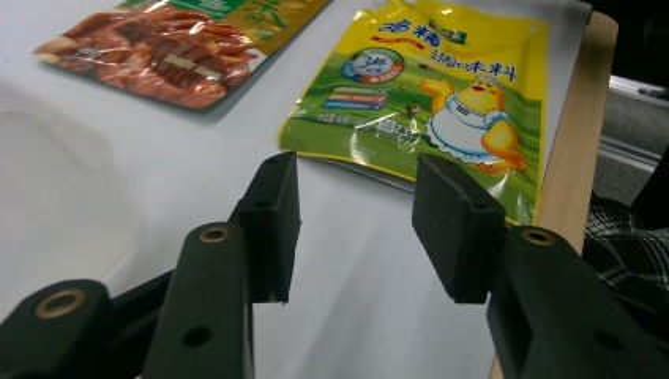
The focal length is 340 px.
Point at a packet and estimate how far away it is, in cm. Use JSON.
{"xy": [428, 86], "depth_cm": 21.0}
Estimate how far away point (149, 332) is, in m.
0.067
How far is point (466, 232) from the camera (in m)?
0.081
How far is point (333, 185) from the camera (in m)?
0.196
